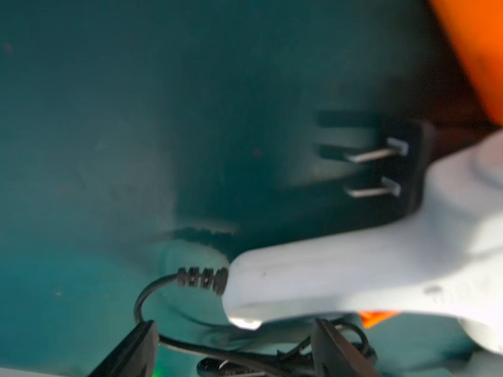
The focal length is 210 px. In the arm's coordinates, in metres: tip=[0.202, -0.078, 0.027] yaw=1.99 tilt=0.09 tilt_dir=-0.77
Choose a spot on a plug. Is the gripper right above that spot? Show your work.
Plug: pixel (395, 163)
Where the gripper would land: (239, 287)
Error right in the image ≈ 0.052 m
Error up in the image ≈ 0.068 m
Image right, in the arm's axes = (cos(yaw), sin(yaw)) = (cos(1.99), sin(1.99)) = (-0.407, 0.913)
Image up, in the arm's axes = (-sin(yaw), cos(yaw)) = (-0.913, -0.407)
Move = error right × image right + error up × image up = 0.052 × (-0.407, 0.913) + 0.068 × (-0.913, -0.407) = (-0.083, 0.020) m
New position = tip + move = (0.202, -0.078) + (-0.083, 0.020) = (0.119, -0.058) m
Distance to move = √((-0.083)² + 0.020²) = 0.085 m
Lined up (within 0.02 m)? 0.085 ≥ 0.02, so no
